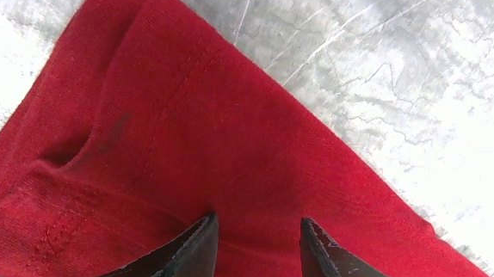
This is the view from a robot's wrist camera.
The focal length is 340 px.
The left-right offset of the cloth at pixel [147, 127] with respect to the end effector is 4.0 cm left.
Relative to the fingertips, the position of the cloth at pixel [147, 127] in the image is higher.
